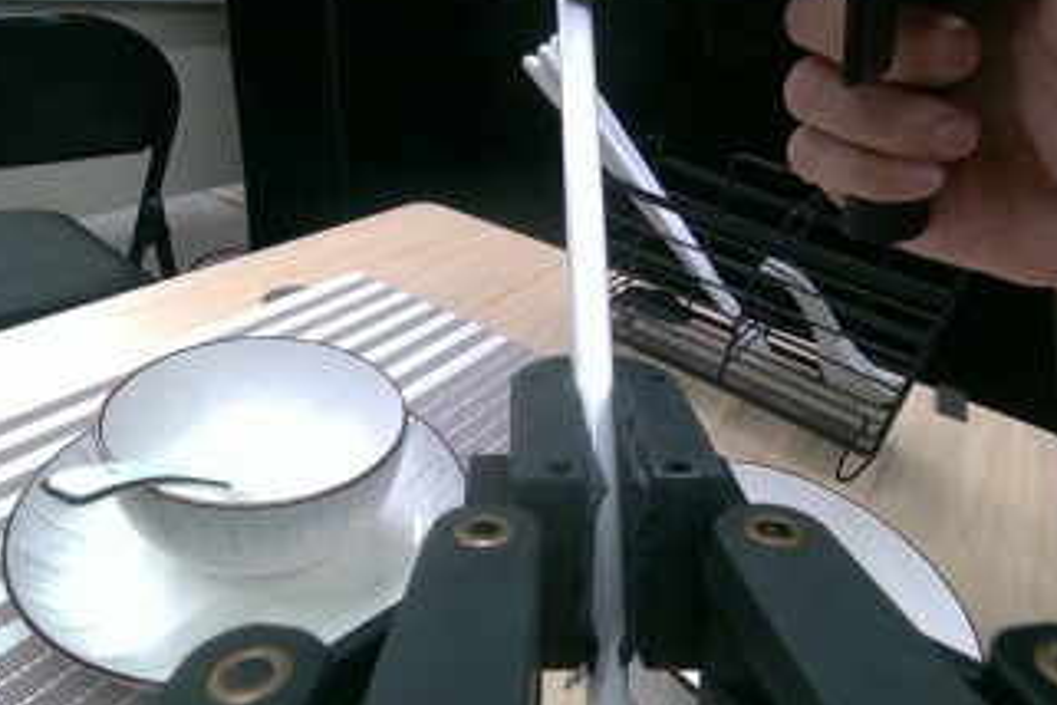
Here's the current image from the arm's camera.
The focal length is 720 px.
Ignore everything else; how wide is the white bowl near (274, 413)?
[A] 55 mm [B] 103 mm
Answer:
B
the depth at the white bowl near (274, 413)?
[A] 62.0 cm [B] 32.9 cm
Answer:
B
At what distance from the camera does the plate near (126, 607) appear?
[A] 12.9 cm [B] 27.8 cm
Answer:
B
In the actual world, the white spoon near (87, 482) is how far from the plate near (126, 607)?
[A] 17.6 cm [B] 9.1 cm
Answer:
B
